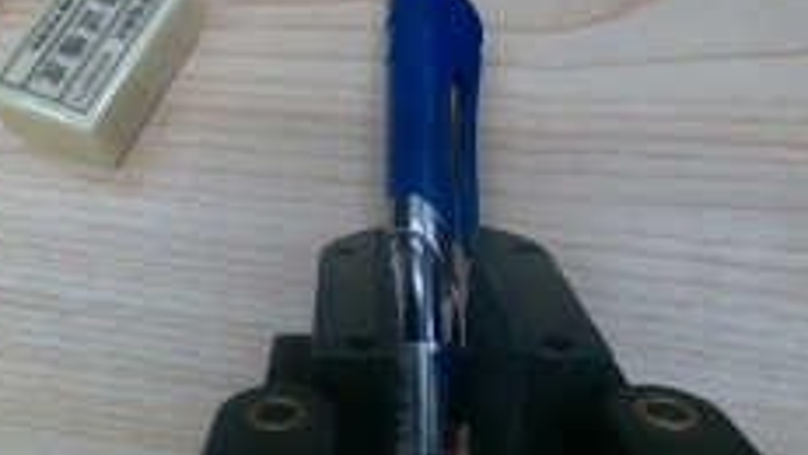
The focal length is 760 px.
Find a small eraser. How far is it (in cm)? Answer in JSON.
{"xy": [71, 92], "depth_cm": 12.2}
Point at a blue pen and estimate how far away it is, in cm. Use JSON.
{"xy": [431, 61], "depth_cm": 10.9}
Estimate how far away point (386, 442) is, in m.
0.078
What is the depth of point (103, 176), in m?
0.130
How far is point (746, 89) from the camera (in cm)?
12.9
